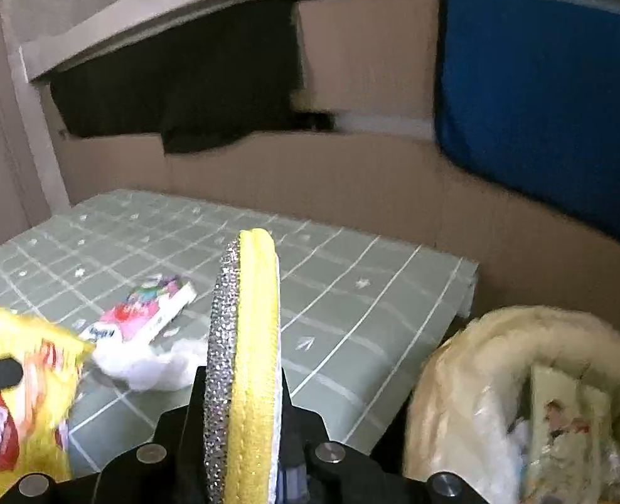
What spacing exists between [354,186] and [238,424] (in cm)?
39.7

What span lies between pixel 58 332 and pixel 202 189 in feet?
1.398

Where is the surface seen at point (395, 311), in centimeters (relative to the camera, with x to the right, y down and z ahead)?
(7.5, 5.0, 32.7)

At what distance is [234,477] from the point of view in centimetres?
6.1

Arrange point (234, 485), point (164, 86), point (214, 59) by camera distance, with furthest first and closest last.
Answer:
point (164, 86) > point (214, 59) > point (234, 485)

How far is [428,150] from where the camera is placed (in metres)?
0.375

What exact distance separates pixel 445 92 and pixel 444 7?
3.28 inches

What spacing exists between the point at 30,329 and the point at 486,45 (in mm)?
407

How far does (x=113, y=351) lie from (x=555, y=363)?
336mm

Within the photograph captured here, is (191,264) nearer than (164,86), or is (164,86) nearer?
(191,264)

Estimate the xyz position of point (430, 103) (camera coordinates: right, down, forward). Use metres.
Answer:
(0.123, -0.145, 0.350)

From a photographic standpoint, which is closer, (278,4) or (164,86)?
(278,4)

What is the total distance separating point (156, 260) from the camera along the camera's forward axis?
421 mm

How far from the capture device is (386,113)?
382 mm

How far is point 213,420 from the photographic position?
0.069 meters

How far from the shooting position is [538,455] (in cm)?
19.3

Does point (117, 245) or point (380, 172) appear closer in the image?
point (380, 172)

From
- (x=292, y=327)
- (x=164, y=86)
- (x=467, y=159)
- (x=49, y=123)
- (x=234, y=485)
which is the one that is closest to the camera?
(x=234, y=485)

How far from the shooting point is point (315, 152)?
17.69 inches

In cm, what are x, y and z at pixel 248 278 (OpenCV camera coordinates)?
(-1.2, 0.5, 7.5)

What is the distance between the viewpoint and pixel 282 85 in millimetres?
413

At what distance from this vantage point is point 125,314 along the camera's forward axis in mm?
283

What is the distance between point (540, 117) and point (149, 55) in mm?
521
